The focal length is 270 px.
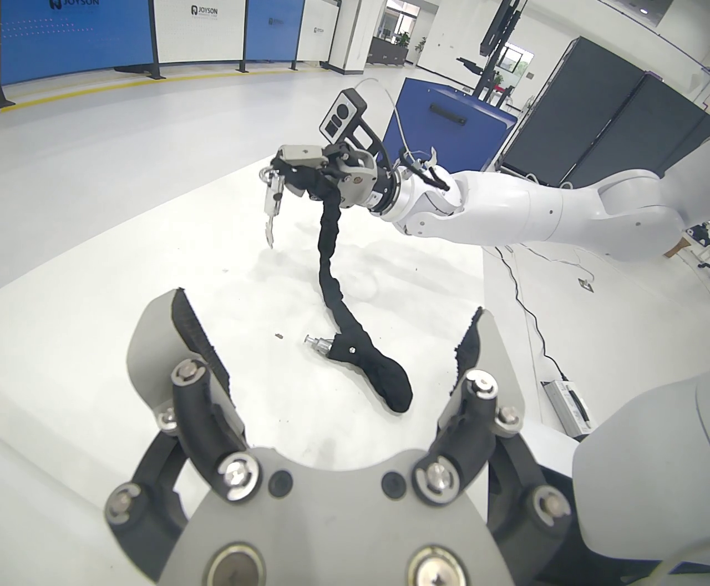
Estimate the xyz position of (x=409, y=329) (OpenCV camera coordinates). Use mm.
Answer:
(108, 50, 408)

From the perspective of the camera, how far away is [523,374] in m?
1.283

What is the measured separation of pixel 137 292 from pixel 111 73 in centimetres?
351.4

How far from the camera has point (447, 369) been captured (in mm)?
373

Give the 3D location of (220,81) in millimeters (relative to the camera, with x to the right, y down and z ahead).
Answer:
(-1400, -2536, 2980)

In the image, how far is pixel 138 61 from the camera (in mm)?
2320

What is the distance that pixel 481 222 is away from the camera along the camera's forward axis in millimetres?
366

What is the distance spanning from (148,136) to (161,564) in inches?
96.03

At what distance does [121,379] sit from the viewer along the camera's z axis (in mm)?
256

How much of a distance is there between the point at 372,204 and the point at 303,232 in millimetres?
177

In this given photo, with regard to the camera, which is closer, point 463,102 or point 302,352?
point 302,352

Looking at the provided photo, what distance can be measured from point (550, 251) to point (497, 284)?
3.621 feet

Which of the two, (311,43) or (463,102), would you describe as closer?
(463,102)

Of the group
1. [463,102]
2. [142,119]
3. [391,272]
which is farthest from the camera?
[142,119]

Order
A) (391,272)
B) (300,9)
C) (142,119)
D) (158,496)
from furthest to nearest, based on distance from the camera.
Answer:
(300,9), (142,119), (391,272), (158,496)

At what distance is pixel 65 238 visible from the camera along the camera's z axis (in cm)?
106.3

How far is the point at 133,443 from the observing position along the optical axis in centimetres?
22.5

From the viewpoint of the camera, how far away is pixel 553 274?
2078mm

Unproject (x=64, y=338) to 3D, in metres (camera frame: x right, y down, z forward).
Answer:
(-0.293, 0.044, 0.264)

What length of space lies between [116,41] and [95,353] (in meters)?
3.394

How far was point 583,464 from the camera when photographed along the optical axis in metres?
0.330

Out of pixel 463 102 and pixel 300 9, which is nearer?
pixel 463 102

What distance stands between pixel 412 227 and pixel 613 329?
2342 millimetres
